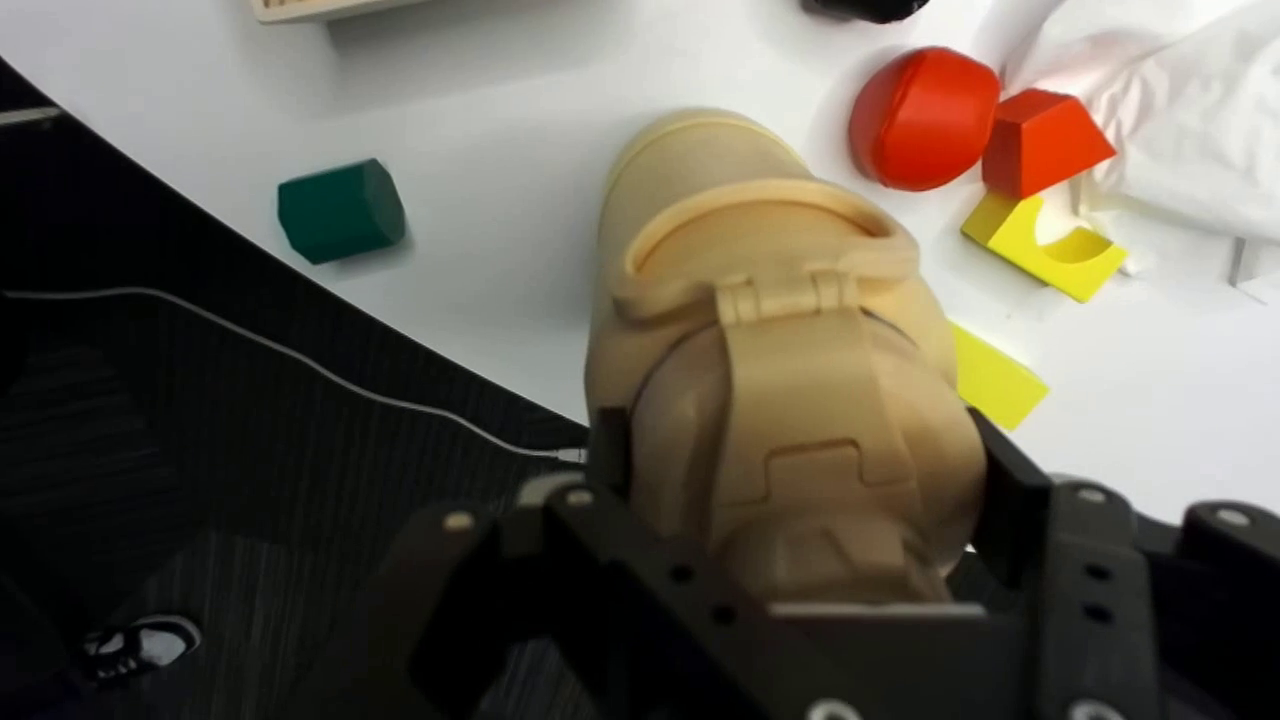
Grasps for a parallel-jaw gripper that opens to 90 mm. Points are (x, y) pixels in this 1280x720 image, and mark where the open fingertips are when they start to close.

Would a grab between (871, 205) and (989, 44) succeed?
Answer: Yes

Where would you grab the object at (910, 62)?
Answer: [[845, 192], [993, 44]]

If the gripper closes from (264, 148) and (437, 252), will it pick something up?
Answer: Yes

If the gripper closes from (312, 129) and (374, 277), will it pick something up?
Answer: Yes

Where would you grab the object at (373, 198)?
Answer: [[266, 189], [434, 221]]

